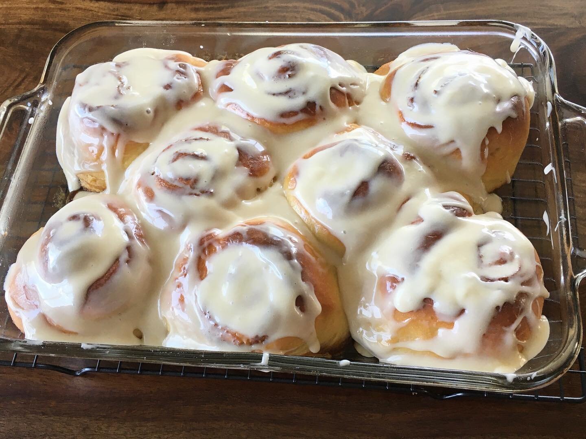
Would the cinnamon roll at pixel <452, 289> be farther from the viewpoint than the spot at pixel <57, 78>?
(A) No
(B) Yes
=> A
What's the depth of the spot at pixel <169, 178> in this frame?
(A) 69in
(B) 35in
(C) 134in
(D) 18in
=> D
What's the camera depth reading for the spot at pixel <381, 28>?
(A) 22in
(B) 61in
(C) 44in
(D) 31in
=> A
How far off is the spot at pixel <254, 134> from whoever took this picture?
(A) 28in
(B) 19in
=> B
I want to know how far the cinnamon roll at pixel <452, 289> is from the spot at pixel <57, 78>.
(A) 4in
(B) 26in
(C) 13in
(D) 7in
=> C
